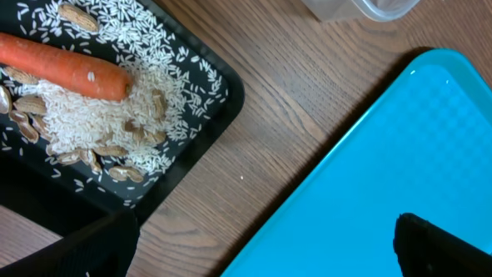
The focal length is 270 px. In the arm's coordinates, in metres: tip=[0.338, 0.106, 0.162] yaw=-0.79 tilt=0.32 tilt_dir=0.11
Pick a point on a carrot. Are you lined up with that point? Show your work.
Carrot: pixel (69, 68)
Going straight down, the gripper lands at: (231, 126)
Error right in the picture ≈ -0.118 m
Error up in the picture ≈ 0.052 m
Picture right, in the arm's axes = (cos(yaw), sin(yaw)) = (cos(-0.79), sin(-0.79)) = (0.704, -0.710)
Picture up, in the arm's axes = (-sin(yaw), cos(yaw)) = (0.710, 0.704)
Move = error right · picture right + error up · picture up = -0.118 · (0.704, -0.710) + 0.052 · (0.710, 0.704) = (-0.046, 0.120) m
New position = tip + move = (0.338, 0.106) + (-0.046, 0.120) = (0.292, 0.226) m
Distance to move = √((-0.046)² + 0.120²) = 0.129 m
Lined up (within 0.02 m)? 0.129 ≥ 0.02, so no
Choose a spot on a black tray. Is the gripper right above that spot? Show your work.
Black tray: pixel (42, 197)
Going straight down, the gripper lands at: (231, 126)
Error right in the picture ≈ -0.158 m
Error up in the picture ≈ -0.052 m
Picture right, in the arm's axes = (cos(yaw), sin(yaw)) = (cos(-0.79), sin(-0.79)) = (0.704, -0.710)
Picture up, in the arm's axes = (-sin(yaw), cos(yaw)) = (0.710, 0.704)
Move = error right · picture right + error up · picture up = -0.158 · (0.704, -0.710) + (-0.052) · (0.710, 0.704) = (-0.148, 0.076) m
New position = tip + move = (0.338, 0.106) + (-0.148, 0.076) = (0.190, 0.182) m
Distance to move = √((-0.148)² + 0.076²) = 0.166 m
Lined up (within 0.02 m)? 0.166 ≥ 0.02, so no
